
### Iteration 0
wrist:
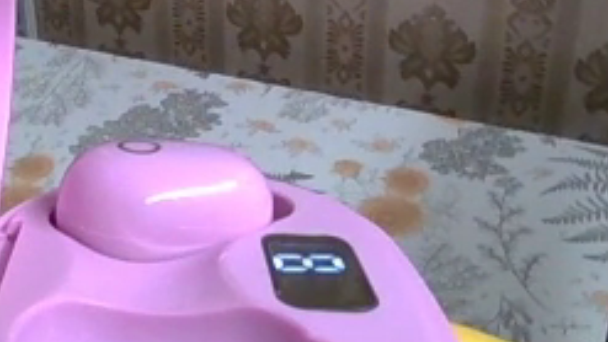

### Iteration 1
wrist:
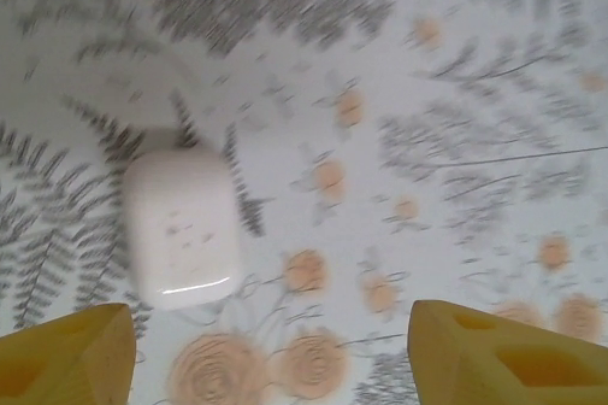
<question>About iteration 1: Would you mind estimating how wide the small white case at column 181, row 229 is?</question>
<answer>Just about 43 mm.</answer>
